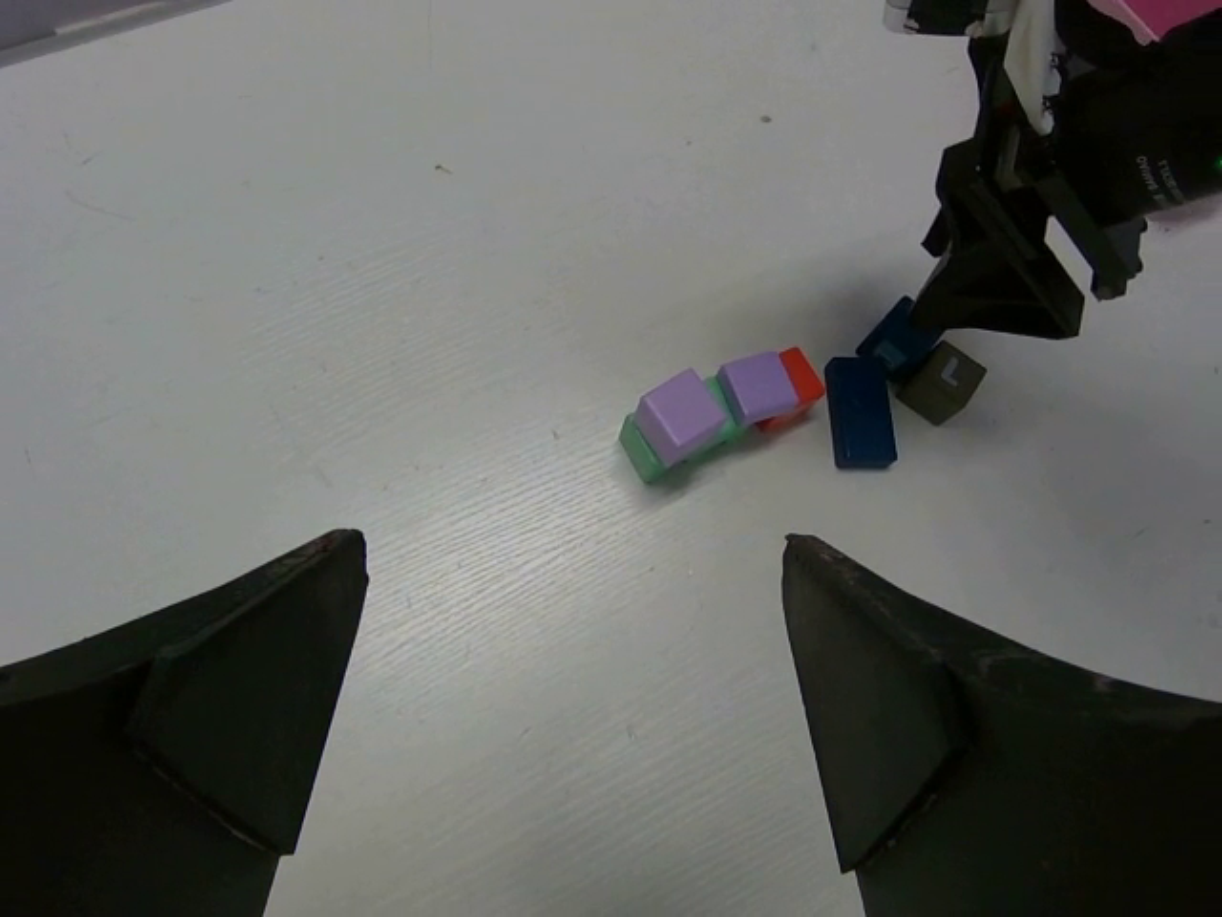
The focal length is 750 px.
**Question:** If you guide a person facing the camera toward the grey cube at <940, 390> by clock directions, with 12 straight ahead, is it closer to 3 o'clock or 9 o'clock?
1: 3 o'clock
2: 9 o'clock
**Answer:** 2

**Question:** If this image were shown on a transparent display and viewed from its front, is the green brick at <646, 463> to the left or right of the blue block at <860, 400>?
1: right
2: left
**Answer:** 2

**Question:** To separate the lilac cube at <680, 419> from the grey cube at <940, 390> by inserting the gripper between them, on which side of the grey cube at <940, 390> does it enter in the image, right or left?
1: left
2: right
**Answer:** 1

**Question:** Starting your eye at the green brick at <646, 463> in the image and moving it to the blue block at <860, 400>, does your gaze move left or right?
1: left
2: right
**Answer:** 2

